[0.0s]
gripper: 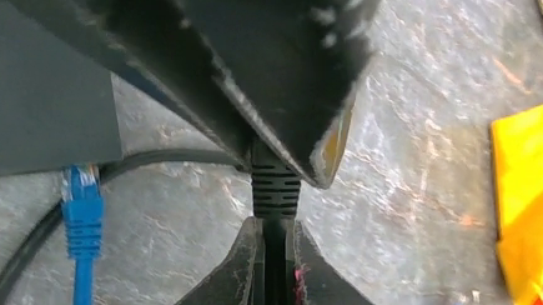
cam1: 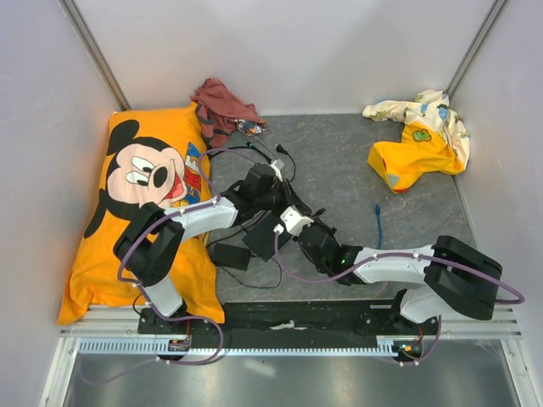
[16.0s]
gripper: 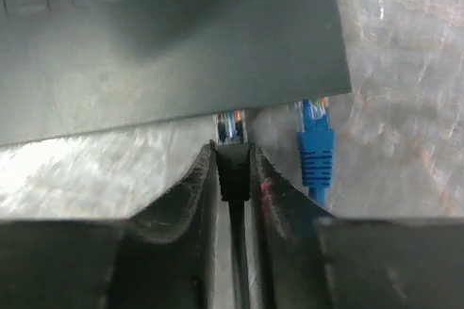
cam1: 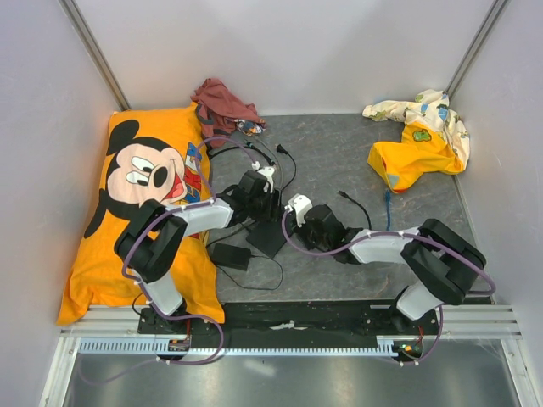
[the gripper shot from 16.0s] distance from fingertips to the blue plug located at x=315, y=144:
3 centimeters.
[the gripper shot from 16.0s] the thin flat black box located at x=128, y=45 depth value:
13 centimeters.
